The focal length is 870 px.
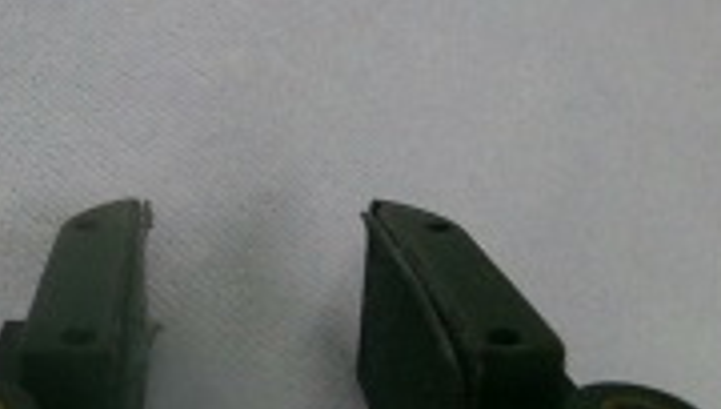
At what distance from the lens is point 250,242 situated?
135 millimetres

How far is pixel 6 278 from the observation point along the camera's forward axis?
0.106 m

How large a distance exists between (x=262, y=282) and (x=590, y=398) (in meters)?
0.065

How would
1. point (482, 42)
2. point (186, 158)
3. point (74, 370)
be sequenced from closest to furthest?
point (74, 370) < point (186, 158) < point (482, 42)

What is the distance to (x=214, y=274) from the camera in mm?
128

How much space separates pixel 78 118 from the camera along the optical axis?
126mm

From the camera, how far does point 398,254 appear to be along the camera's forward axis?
9.5cm

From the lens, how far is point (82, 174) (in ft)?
0.400

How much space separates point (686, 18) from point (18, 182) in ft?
0.534

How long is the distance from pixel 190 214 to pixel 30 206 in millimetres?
26

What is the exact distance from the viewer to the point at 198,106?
14.2 cm

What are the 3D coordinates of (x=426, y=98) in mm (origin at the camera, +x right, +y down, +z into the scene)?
(12, -20, 174)

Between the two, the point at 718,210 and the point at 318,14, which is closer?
the point at 318,14

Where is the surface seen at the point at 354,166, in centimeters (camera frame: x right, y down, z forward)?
(-0.2, -0.7, 15.8)

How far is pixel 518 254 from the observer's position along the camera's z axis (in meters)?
0.173

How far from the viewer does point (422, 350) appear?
0.281ft

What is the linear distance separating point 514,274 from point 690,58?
7.6cm

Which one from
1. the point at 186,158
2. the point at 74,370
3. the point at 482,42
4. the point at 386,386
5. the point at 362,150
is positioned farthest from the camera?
the point at 482,42

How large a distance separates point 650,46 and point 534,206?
0.055 metres

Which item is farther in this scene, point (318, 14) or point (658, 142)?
point (658, 142)

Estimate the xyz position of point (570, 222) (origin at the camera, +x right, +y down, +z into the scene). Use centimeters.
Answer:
(3.9, 0.4, 18.0)

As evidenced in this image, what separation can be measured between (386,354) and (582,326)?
8.7 centimetres

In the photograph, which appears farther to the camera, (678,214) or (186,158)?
(678,214)
